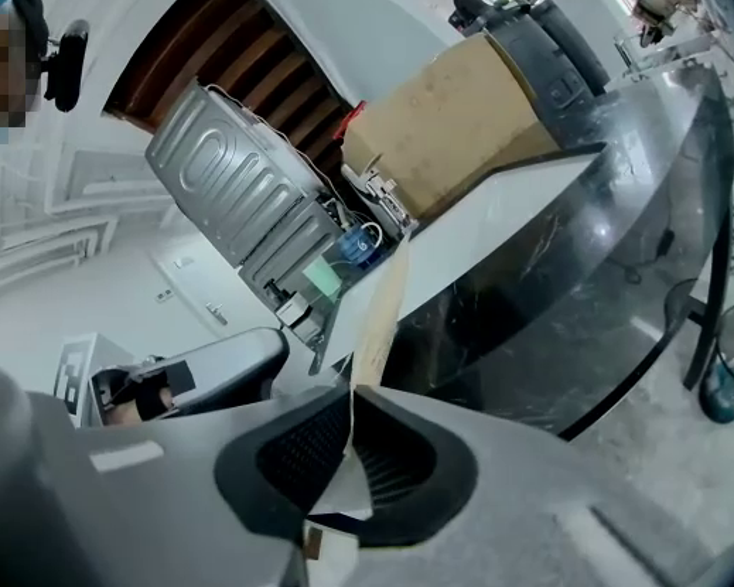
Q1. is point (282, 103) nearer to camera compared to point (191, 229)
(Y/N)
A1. Y

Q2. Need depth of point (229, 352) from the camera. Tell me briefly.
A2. 12 centimetres.

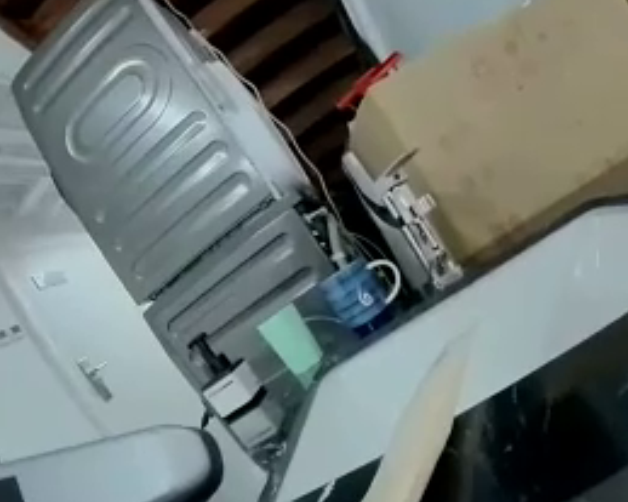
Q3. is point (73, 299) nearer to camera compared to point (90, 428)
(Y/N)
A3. N

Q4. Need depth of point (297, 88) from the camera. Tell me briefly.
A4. 212 centimetres.

